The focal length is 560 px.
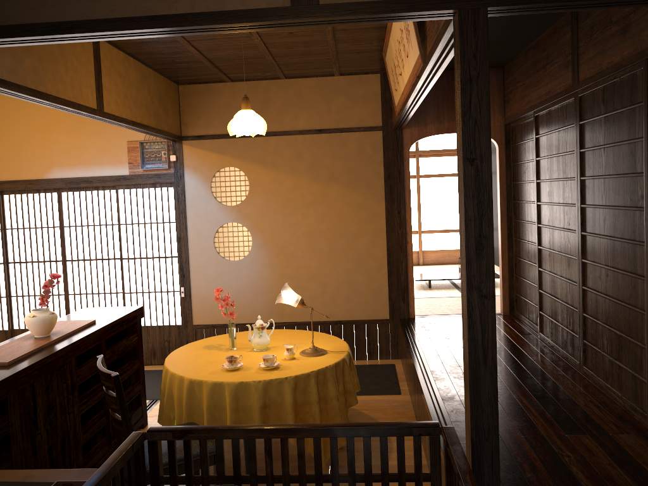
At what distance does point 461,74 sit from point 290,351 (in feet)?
7.79

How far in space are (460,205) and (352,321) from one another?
4.06 meters

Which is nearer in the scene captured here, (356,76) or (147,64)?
(147,64)

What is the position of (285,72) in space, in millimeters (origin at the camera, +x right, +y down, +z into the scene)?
(-386, -1556, 5656)

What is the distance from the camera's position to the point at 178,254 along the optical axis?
241 inches

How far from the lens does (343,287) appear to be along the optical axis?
6.02 metres

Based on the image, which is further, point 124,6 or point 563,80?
point 563,80

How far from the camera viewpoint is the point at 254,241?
6.05 m

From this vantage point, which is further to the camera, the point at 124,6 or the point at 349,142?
the point at 349,142

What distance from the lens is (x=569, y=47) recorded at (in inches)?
157

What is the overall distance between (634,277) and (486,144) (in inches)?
69.6

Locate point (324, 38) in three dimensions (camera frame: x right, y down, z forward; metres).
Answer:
(0.00, -1.51, 4.48)

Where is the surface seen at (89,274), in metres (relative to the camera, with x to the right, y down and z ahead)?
(-3.42, 0.70, 8.19)

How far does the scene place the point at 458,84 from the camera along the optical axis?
6.75 feet

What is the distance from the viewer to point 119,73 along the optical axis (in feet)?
14.8

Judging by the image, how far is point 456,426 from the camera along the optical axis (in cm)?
321

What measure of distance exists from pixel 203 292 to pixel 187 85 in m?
2.24

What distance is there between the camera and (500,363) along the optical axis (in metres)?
4.33

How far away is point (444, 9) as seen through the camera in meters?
2.01

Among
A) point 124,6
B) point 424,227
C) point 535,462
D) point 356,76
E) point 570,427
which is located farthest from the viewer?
point 424,227

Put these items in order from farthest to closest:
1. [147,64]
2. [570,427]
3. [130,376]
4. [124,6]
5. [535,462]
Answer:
[147,64]
[130,376]
[570,427]
[535,462]
[124,6]

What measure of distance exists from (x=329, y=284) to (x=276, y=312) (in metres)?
0.65

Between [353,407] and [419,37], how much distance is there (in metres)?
3.02
